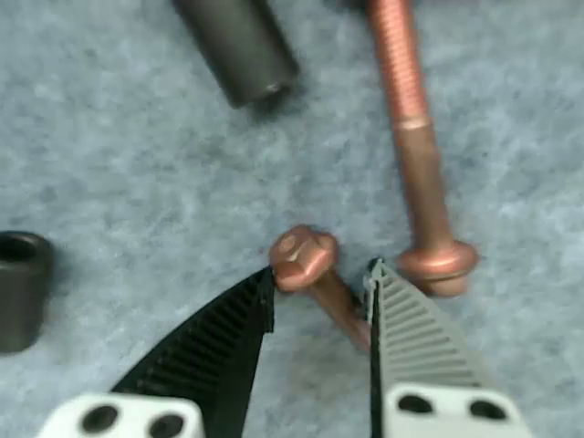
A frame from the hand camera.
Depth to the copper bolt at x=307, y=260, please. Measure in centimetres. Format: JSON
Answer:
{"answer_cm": 10.3}
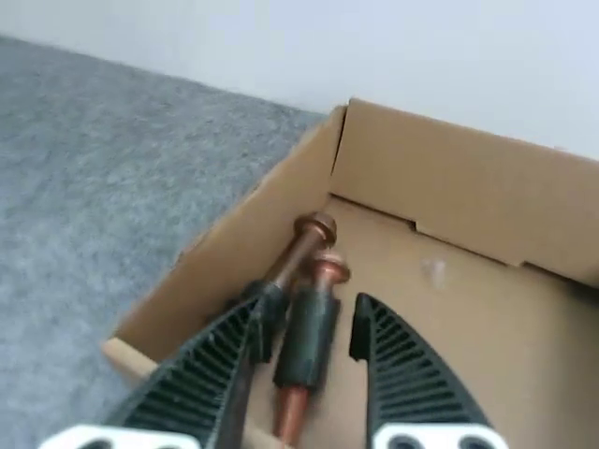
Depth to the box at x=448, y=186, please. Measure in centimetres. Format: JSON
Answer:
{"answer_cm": 19.9}
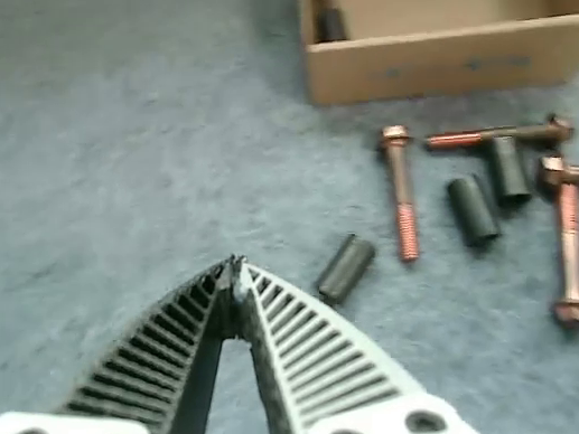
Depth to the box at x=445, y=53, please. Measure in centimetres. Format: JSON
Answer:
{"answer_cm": 26.7}
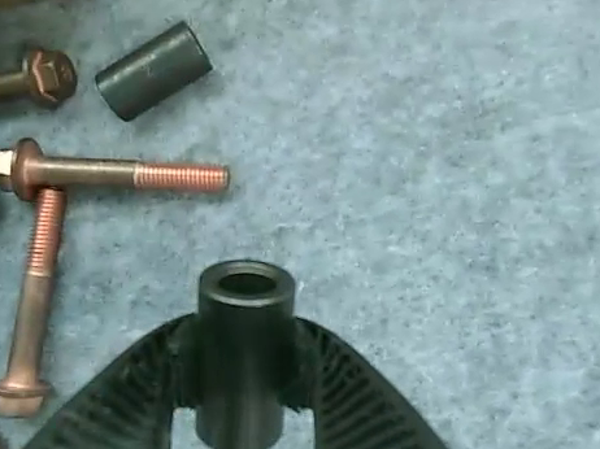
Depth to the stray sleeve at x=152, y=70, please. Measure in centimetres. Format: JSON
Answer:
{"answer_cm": 18.2}
